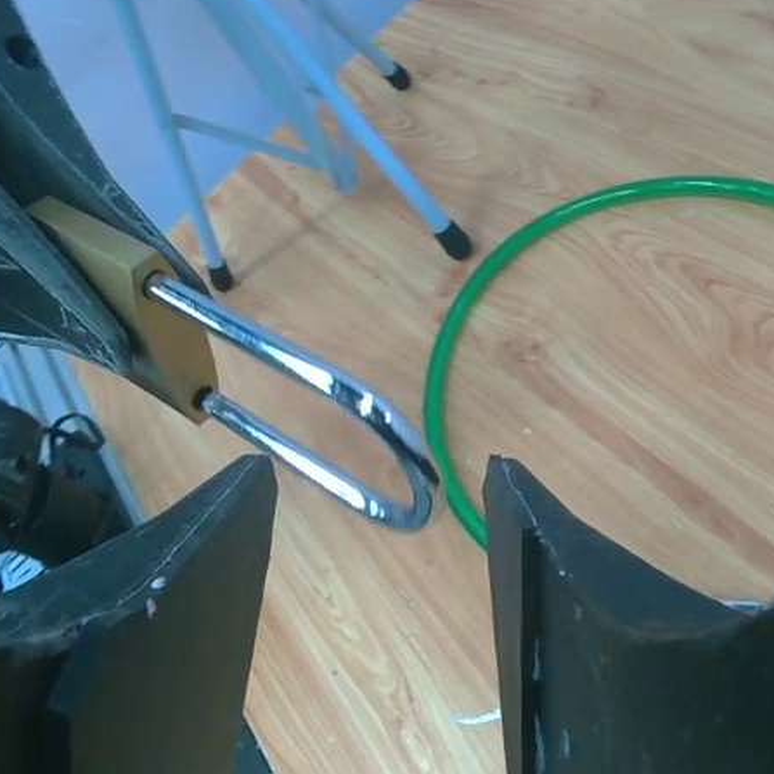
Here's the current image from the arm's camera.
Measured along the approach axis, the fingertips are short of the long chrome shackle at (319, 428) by 226 mm.
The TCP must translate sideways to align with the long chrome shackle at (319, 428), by 50 mm to the left.
